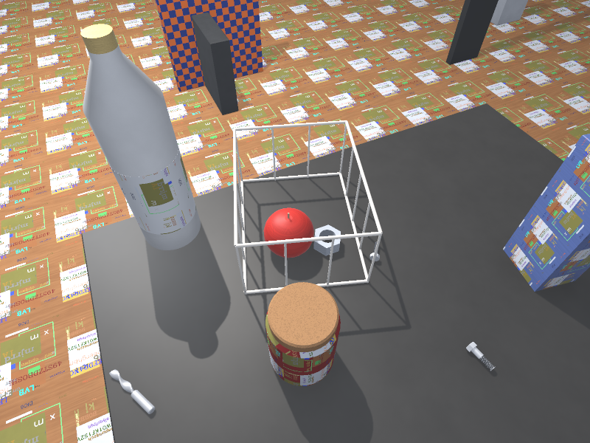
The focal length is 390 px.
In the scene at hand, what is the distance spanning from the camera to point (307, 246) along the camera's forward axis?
0.564 metres

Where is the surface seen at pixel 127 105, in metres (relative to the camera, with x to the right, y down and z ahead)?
(-0.178, -0.122, 0.418)

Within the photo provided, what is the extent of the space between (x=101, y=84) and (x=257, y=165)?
121.6 centimetres

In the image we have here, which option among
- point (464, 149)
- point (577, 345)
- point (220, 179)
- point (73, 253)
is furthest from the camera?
point (220, 179)

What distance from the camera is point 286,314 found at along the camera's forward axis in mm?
407

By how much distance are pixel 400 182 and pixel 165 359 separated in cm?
46.6

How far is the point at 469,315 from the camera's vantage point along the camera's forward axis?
53.2cm

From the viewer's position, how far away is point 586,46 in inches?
88.21

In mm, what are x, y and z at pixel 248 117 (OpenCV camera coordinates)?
(-216, -478, 1820)

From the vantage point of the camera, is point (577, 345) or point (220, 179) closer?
point (577, 345)

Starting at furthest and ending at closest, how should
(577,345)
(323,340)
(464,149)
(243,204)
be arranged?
(464,149) → (243,204) → (577,345) → (323,340)

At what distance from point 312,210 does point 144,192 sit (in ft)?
0.875

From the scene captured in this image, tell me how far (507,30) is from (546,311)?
2405mm

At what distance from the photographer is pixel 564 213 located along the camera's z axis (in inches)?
18.83

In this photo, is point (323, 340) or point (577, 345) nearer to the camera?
point (323, 340)

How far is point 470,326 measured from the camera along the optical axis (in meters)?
0.522

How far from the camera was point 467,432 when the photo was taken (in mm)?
443

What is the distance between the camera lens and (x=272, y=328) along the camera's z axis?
39.8 cm

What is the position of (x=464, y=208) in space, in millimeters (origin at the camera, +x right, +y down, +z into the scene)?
(280, -21, 654)

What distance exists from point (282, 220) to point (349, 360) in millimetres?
204

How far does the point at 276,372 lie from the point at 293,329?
0.107 metres

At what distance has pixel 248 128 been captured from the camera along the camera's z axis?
0.605m
